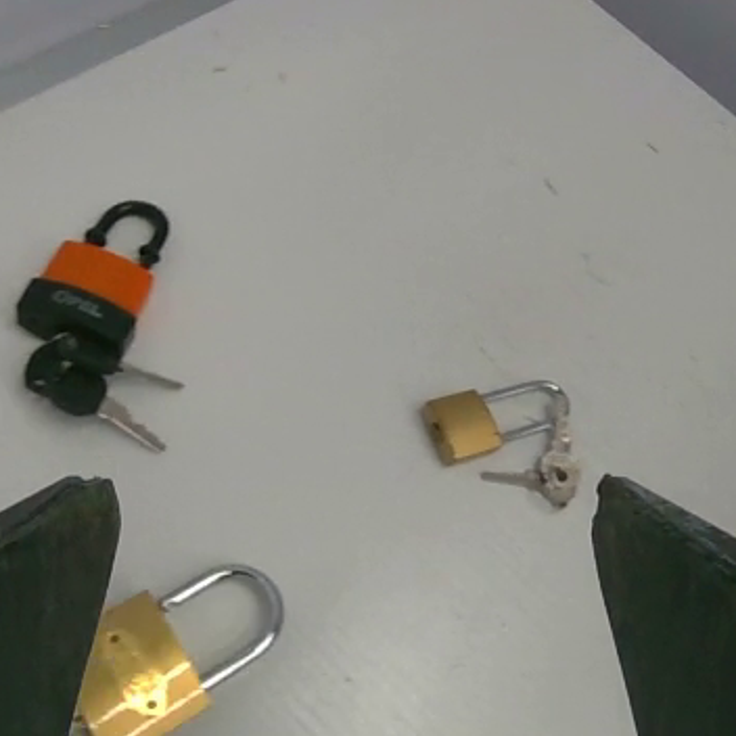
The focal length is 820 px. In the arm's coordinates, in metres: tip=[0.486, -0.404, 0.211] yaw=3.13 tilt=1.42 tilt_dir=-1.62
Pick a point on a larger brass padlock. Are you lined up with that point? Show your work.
Larger brass padlock: at (145, 674)
Going straight down, the gripper lands at: (230, 689)
Offset right in the image ≈ -0.031 m
Offset up in the image ≈ 0.000 m
Image right, in the arm's axes = (cos(yaw), sin(yaw)) = (cos(3.13), sin(3.13)) = (-1.000, 0.012)
Image up, in the arm's axes = (-sin(yaw), cos(yaw)) = (-0.012, -1.000)
Move = offset right × image right + offset up × image up = -0.031 × (-1.000, 0.012) + 0.000 × (-0.012, -1.000) = (0.031, 0.000) m
Target = tip + move = (0.486, -0.404) + (0.031, 0.000) = (0.517, -0.404) m
Distance to move = √(0.031² + 0.000²) = 0.031 m
Lined up (within 0.02 m)? 0.031 ≥ 0.02, so no
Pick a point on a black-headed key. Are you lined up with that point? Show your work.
Black-headed key: at (70, 373)
Going straight down, the gripper lands at: (230, 689)
Offset right in the image ≈ -0.075 m
Offset up in the image ≈ 0.108 m
Image right, in the arm's axes = (cos(yaw), sin(yaw)) = (cos(3.13), sin(3.13)) = (-1.000, 0.012)
Image up, in the arm's axes = (-sin(yaw), cos(yaw)) = (-0.012, -1.000)
Move = offset right × image right + offset up × image up = -0.075 × (-1.000, 0.012) + 0.108 × (-0.012, -1.000) = (0.074, -0.109) m
Target = tip + move = (0.486, -0.404) + (0.074, -0.109) = (0.560, -0.513) m
Distance to move = √(0.074² + (-0.109)²) = 0.132 m
Lined up (within 0.02 m)? 0.132 ≥ 0.02, so no
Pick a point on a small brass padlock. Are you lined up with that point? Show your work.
Small brass padlock: at (467, 425)
Going straight down, the gripper lands at: (230, 689)
Offset right in the image ≈ 0.093 m
Offset up in the image ≈ 0.115 m
Image right, in the arm's axes = (cos(yaw), sin(yaw)) = (cos(3.13), sin(3.13)) = (-1.000, 0.012)
Image up, in the arm's axes = (-sin(yaw), cos(yaw)) = (-0.012, -1.000)
Move = offset right × image right + offset up × image up = 0.093 × (-1.000, 0.012) + 0.115 × (-0.012, -1.000) = (-0.094, -0.114) m
Target = tip + move = (0.486, -0.404) + (-0.094, -0.114) = (0.392, -0.518) m
Distance to move = √((-0.094)² + (-0.114)²) = 0.148 m
Lined up (within 0.02 m)? 0.148 ≥ 0.02, so no
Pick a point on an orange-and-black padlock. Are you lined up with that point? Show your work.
Orange-and-black padlock: at (93, 285)
Going straight down, the gripper lands at: (230, 689)
Offset right in the image ≈ -0.074 m
Offset up in the image ≈ 0.150 m
Image right, in the arm's axes = (cos(yaw), sin(yaw)) = (cos(3.13), sin(3.13)) = (-1.000, 0.012)
Image up, in the arm's axes = (-sin(yaw), cos(yaw)) = (-0.012, -1.000)
Move = offset right × image right + offset up × image up = -0.074 × (-1.000, 0.012) + 0.150 × (-0.012, -1.000) = (0.072, -0.151) m
Target = tip + move = (0.486, -0.404) + (0.072, -0.151) = (0.558, -0.555) m
Distance to move = √(0.072² + (-0.151)²) = 0.167 m
Lined up (within 0.02 m)? 0.167 ≥ 0.02, so no
